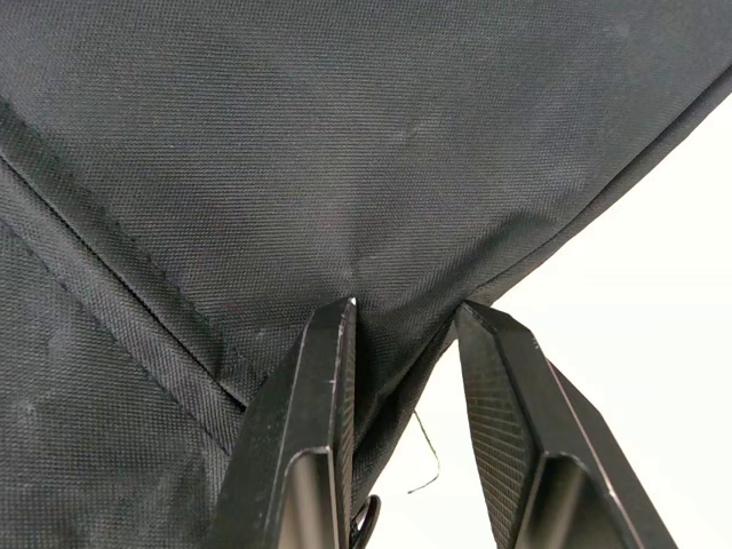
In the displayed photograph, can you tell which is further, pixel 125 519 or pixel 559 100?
pixel 559 100

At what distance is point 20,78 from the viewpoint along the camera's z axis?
8.8cm

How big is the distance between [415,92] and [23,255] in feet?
0.285

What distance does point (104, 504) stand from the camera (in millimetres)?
81

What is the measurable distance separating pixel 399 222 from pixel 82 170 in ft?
0.213

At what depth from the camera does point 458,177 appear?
0.335ft

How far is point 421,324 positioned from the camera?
0.322 feet

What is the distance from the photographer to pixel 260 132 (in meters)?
0.094

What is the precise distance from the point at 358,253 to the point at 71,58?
7.0 centimetres

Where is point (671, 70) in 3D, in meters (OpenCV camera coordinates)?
(0.078, -0.051, 0.112)

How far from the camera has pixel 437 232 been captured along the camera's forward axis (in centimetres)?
10.1

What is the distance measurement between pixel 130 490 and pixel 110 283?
0.039 metres

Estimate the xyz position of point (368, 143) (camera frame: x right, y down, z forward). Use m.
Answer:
(0.001, -0.028, 0.098)

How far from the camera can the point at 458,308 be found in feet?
0.321

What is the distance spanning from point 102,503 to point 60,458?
0.011m

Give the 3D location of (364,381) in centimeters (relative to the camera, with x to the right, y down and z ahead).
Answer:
(0.0, 2.3, 9.6)

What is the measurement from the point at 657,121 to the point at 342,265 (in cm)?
8.7

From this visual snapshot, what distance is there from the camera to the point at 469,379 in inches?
3.50

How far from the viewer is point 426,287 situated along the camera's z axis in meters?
0.099
